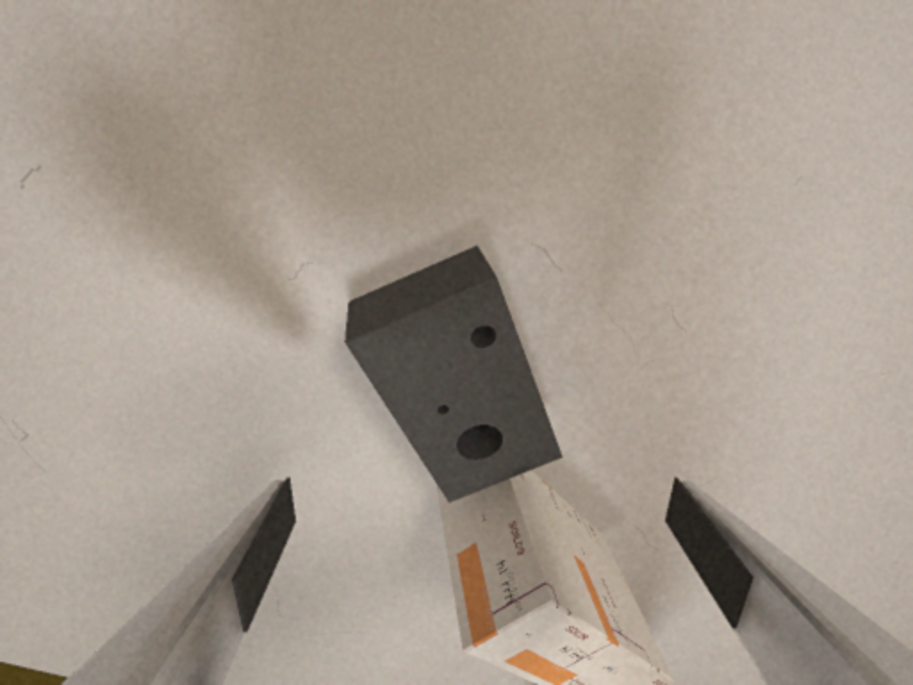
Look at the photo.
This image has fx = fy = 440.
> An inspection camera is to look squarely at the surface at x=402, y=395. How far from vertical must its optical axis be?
0 deg.
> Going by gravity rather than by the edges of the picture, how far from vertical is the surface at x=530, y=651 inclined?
90 deg.
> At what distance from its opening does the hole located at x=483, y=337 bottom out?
0.9 centimetres.
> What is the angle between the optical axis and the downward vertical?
33 deg.
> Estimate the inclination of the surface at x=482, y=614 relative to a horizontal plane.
90 deg.
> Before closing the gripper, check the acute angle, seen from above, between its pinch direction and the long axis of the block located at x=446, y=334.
68 deg.
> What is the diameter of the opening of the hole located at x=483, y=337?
0.9 centimetres.
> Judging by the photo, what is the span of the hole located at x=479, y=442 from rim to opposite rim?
1.8 centimetres.
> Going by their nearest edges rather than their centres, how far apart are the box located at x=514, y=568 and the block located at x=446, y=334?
0.4 centimetres.
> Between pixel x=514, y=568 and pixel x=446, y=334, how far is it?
8.9 centimetres.
